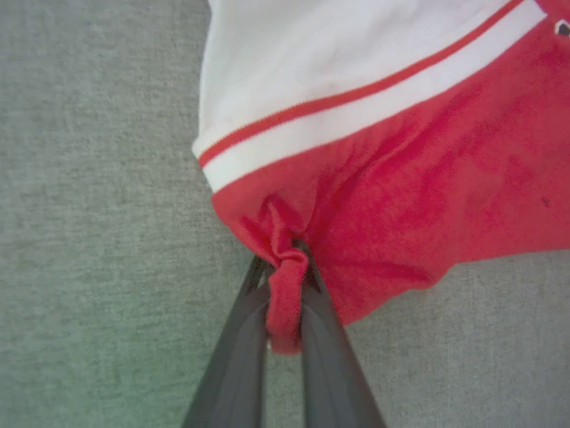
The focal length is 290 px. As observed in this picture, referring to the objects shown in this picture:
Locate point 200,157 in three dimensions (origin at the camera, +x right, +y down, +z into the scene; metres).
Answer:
(-0.026, -0.018, 0.092)

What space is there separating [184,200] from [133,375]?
2.15 inches

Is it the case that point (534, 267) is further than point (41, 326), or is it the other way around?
point (534, 267)

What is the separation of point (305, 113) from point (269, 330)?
0.066 meters

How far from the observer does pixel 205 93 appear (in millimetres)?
93

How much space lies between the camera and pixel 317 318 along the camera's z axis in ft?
0.224

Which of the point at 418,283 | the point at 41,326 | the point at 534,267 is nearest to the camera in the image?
the point at 41,326

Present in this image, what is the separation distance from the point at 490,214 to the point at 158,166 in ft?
0.420

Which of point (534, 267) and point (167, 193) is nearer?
point (167, 193)

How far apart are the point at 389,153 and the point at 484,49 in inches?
2.59

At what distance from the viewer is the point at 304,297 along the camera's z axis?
7.4cm

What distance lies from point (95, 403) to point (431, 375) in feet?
0.389

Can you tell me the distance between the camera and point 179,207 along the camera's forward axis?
0.300 ft

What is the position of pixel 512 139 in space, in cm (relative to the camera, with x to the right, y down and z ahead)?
(9.8, -3.2, 12.0)

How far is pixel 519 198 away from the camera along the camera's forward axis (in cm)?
12.2

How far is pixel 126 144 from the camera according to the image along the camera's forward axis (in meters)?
0.089

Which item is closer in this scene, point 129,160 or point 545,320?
point 129,160

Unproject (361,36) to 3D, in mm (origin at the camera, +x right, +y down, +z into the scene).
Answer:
(27, -63, 100)

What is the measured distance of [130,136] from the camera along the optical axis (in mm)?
90

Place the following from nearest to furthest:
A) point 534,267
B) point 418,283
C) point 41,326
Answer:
point 41,326, point 418,283, point 534,267

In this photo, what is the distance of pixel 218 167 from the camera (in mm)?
90

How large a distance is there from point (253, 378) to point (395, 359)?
0.250ft

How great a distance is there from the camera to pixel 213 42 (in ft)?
0.303
